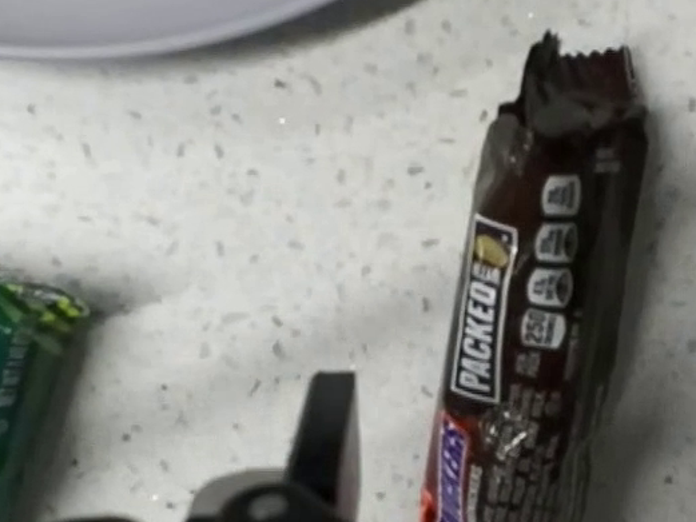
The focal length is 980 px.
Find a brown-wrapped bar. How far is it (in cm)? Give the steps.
Pixel: (532, 347)
Opposite edges: (454, 313), (616, 340)
Size in the image = √((616 − 454)² + (340 − 313)²) = 164 px
Actual size ≈ 3.2 cm
Depth = focal length × actual size ÷ size in the image = 980 × 3.2 ÷ 164 = 19.1 cm
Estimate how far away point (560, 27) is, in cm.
19.0
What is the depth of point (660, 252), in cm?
20.2
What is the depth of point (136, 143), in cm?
20.2
